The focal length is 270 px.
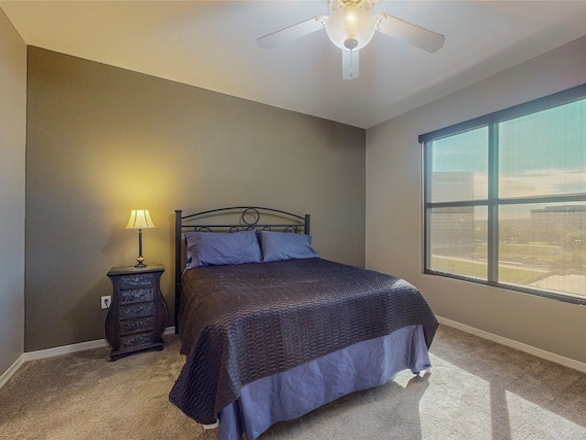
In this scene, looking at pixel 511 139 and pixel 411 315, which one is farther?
pixel 511 139

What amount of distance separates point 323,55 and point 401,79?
927mm

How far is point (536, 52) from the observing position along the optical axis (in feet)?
7.43

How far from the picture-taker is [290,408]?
59.7 inches

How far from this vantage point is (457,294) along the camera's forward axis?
9.71ft

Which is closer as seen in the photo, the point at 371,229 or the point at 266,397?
the point at 266,397

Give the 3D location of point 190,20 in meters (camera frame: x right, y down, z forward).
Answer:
(-0.76, -1.49, 2.09)

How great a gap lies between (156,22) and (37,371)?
2810mm

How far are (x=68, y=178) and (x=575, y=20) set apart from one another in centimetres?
427

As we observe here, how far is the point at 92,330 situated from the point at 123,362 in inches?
22.3

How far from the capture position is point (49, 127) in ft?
8.27

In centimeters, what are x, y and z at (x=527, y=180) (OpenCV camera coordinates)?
(219, -36, 244)

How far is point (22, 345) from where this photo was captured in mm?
2396

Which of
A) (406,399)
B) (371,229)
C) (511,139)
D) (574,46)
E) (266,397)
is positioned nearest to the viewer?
(266,397)

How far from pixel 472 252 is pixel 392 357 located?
1717mm

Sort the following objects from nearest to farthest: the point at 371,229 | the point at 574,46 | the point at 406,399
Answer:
the point at 406,399, the point at 574,46, the point at 371,229

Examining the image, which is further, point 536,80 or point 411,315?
point 536,80

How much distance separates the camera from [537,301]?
2.30m

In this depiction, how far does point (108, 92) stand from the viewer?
273cm

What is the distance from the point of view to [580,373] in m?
2.00

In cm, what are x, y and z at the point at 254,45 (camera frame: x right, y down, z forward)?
(-31, -147, 235)

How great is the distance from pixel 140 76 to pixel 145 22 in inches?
33.0

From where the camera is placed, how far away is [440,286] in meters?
3.15
